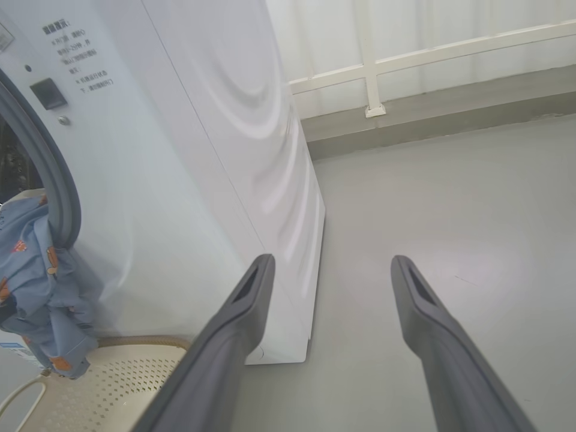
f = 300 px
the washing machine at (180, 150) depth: 265 mm
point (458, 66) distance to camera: 1028 mm
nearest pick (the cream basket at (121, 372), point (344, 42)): The cream basket at (121, 372)
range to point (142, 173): 277 mm
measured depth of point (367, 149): 1045 mm
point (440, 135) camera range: 966 mm
